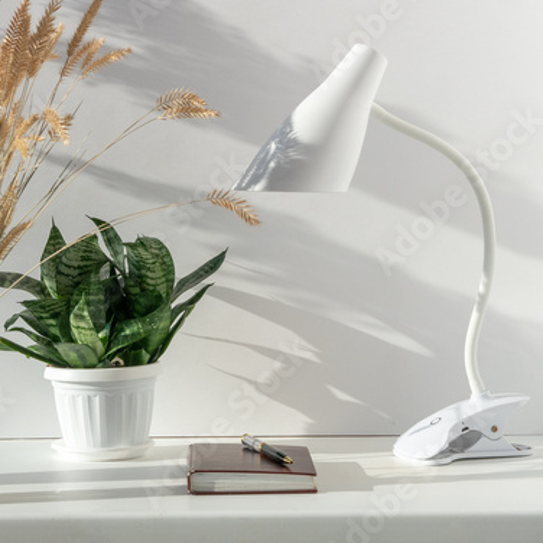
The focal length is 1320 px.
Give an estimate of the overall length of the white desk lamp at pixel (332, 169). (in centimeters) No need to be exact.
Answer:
Probably 43 cm.
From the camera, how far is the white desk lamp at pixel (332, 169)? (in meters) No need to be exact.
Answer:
Roughly 1.38 m from the viewpoint.
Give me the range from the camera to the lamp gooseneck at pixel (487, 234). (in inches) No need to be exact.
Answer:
The camera is 61 in from the lamp gooseneck at pixel (487, 234).
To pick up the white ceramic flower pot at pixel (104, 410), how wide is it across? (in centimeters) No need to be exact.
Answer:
Best guess: 11 cm.
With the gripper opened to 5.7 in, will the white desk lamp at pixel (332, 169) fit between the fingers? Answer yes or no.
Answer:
No
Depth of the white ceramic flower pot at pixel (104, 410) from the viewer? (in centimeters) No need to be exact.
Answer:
Roughly 154 cm from the viewpoint.
